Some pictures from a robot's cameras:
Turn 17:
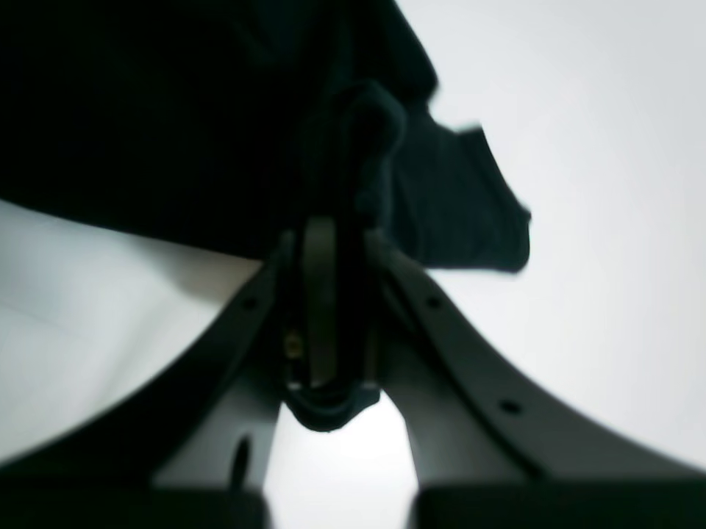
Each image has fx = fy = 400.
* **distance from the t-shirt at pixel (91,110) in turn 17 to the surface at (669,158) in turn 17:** 416 mm
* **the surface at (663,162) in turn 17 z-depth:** 339 mm
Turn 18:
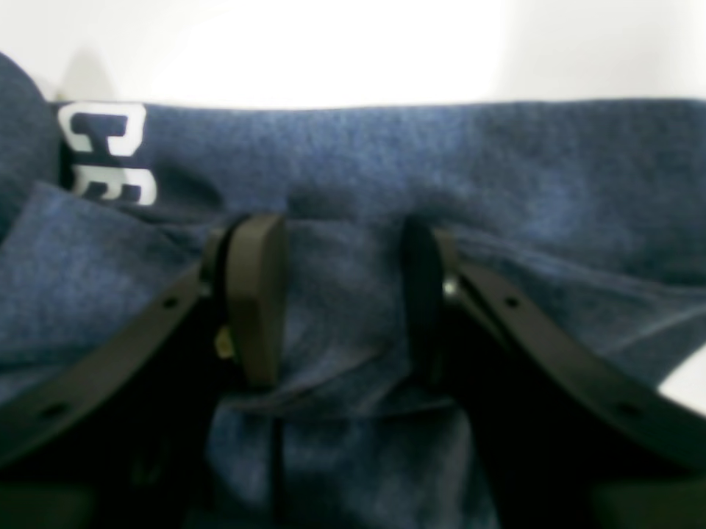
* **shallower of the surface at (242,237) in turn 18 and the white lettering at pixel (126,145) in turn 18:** the surface at (242,237) in turn 18
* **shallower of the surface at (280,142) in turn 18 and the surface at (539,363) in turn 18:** the surface at (539,363) in turn 18
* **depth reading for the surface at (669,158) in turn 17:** 341 mm
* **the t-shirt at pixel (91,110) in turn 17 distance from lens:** 179 mm
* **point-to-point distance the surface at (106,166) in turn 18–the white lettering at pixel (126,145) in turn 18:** 10 mm
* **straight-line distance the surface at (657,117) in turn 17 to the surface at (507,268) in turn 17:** 200 mm
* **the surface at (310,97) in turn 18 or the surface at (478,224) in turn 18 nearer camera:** the surface at (478,224) in turn 18
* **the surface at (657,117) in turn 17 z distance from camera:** 338 mm
